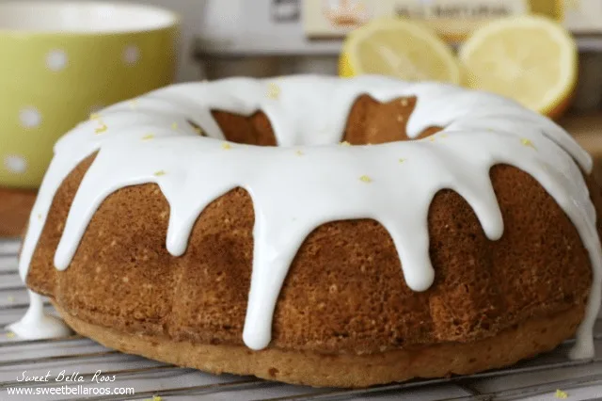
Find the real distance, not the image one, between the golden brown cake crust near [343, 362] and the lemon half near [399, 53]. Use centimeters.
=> Close to 29.7 cm.
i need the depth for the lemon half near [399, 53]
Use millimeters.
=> 789 mm from the camera.
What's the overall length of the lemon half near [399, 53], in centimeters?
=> Approximately 6.7 cm.
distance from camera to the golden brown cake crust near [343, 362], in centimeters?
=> Roughly 53.6 cm.
